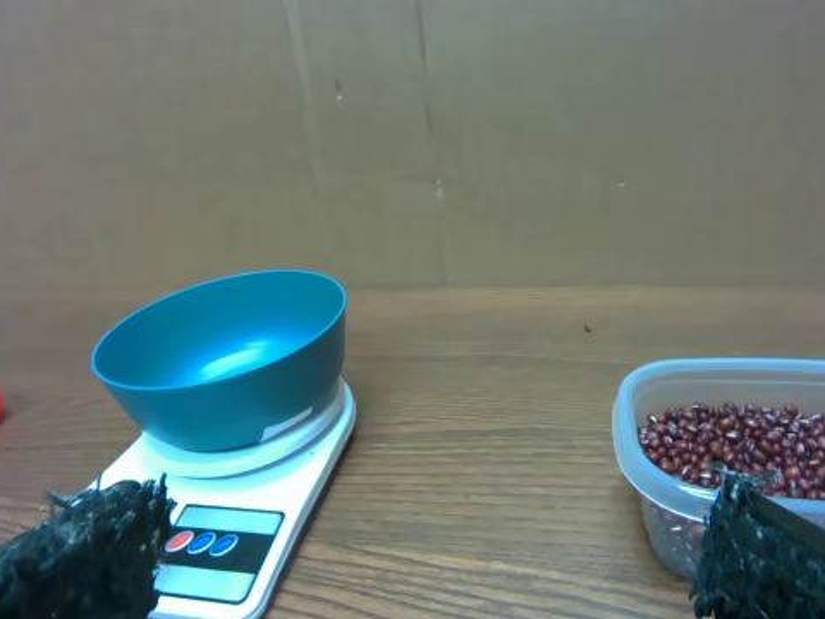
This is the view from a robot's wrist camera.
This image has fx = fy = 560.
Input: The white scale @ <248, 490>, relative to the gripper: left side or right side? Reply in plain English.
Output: Left, I think.
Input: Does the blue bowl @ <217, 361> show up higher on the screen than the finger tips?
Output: Yes.
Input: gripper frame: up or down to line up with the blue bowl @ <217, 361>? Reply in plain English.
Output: In the end effector's frame, pointing straight at the blue bowl @ <217, 361> requires the gripper to move down.
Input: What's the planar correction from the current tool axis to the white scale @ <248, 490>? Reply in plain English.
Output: Move the gripper 4.7 inches to the left and 6.8 inches down.
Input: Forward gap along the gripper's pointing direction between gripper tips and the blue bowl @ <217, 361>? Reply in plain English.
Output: The blue bowl @ <217, 361> is 12.2 inches ahead.
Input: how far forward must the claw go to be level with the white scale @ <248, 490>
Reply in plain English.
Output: That'd be 7.5 inches.
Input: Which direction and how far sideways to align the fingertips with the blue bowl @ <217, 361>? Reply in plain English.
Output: Approximately 7.0 inches to the left.
